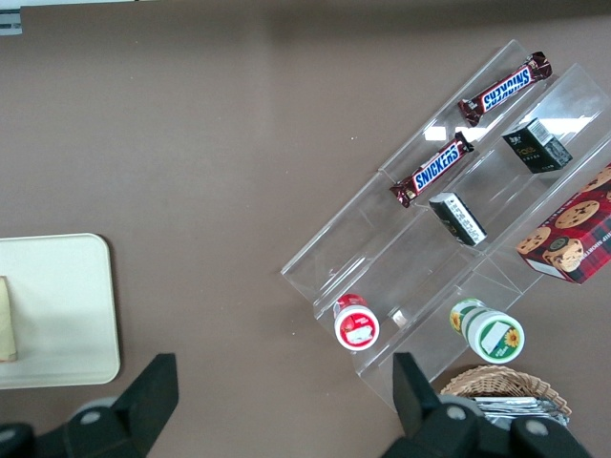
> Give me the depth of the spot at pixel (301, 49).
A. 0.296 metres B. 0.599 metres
B.
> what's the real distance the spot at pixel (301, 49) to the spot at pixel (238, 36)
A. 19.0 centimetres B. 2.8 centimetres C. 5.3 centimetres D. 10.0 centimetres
D.
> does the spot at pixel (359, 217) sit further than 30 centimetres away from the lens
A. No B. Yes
B.
